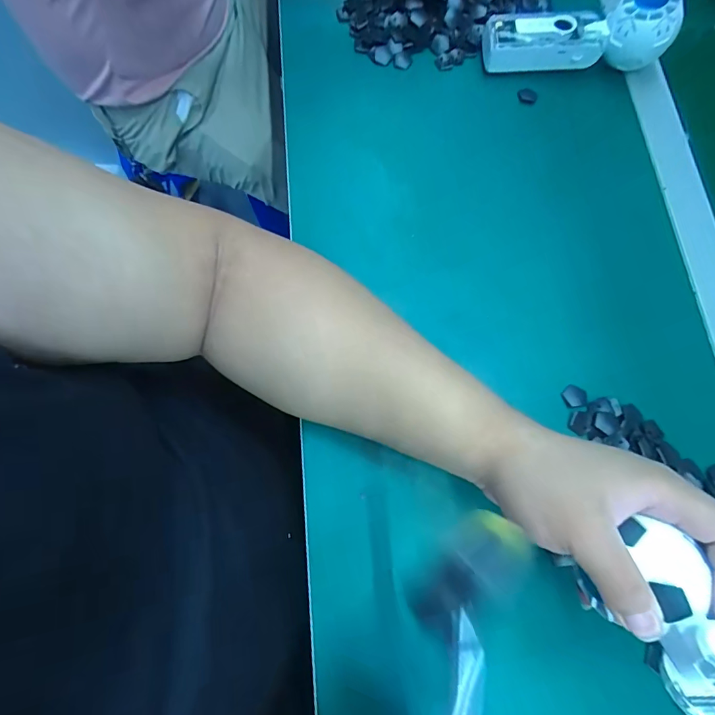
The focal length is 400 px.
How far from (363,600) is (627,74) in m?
0.550

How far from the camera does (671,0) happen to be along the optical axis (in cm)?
35.5

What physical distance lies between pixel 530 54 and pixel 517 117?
5.2cm

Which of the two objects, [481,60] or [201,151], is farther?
[201,151]

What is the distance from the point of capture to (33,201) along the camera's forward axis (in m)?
0.173

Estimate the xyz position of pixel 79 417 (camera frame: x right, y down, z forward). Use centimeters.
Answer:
(-14.0, 3.0, 20.3)

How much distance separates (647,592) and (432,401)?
13.7 centimetres

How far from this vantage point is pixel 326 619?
30.2cm

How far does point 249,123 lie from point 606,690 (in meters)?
0.744

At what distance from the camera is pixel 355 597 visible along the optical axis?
0.304m

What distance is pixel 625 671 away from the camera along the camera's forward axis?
27.7 cm

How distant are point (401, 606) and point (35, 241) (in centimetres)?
31.4

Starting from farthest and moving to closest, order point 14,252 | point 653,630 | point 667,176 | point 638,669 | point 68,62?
point 68,62
point 667,176
point 638,669
point 653,630
point 14,252

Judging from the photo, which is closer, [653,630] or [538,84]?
[653,630]

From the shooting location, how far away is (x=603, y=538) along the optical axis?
0.636ft

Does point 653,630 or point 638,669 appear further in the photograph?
point 638,669

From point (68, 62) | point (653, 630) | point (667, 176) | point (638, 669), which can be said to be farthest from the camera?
point (68, 62)

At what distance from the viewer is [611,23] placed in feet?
1.234

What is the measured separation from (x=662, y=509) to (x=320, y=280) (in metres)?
0.236

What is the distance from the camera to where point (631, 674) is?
277 millimetres

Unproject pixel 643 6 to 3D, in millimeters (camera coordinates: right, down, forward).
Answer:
(257, -315, 361)

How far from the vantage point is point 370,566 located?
0.311m

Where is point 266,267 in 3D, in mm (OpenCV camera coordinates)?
(-60, -59, 264)
